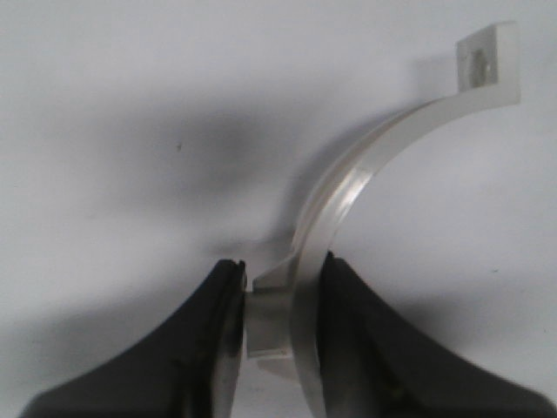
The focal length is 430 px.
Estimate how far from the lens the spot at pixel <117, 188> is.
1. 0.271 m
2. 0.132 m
2
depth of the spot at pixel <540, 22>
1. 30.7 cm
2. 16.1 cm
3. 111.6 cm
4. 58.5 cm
2
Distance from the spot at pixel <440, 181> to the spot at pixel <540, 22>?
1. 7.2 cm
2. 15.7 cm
1
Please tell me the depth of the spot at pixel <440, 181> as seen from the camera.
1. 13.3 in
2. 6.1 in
2
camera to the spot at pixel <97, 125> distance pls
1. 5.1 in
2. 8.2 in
1
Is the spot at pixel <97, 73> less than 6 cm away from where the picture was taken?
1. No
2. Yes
1
